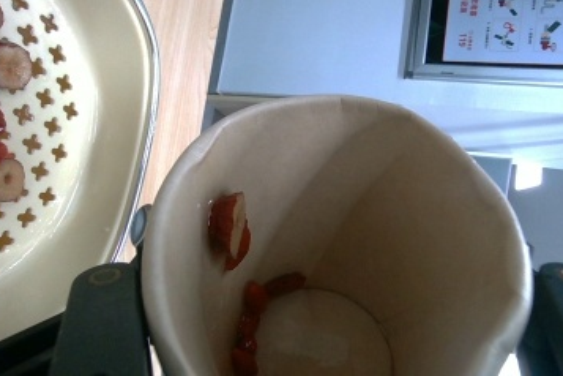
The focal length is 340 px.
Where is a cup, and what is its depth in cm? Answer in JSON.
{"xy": [396, 203], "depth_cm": 10.4}
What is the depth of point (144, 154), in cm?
15.5
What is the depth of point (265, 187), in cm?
10.3
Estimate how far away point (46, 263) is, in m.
0.13
